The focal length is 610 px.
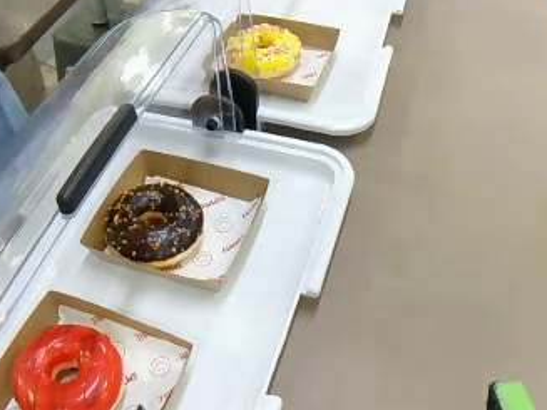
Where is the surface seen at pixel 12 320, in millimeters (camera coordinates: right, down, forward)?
(-236, 103, 507)

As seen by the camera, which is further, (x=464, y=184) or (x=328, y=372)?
(x=464, y=184)

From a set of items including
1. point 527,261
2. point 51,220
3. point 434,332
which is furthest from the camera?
point 527,261

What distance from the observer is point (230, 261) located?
1.789 ft

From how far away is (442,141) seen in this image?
668mm

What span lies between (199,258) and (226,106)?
0.16m

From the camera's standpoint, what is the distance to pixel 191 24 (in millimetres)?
479

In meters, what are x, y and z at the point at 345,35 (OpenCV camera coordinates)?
(0.097, -0.228, 0.794)

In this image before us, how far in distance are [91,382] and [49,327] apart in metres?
0.07

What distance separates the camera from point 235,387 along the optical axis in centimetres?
46.5

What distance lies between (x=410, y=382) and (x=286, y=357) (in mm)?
105

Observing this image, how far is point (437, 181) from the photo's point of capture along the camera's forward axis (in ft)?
2.06

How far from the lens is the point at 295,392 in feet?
1.55

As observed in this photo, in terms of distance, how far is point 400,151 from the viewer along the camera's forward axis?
2.153 feet

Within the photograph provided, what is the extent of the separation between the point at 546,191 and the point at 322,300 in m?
0.29

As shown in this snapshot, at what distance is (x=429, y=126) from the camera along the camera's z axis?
26.92 inches

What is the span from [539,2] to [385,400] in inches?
29.16

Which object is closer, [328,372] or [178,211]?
[328,372]

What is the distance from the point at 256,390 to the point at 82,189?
0.22 metres

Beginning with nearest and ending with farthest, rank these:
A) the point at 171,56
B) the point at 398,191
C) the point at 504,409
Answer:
the point at 504,409, the point at 171,56, the point at 398,191

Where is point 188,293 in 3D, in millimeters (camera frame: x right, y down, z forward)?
(-75, 78, 526)

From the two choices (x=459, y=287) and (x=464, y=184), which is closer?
(x=459, y=287)

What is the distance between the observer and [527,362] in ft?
1.60
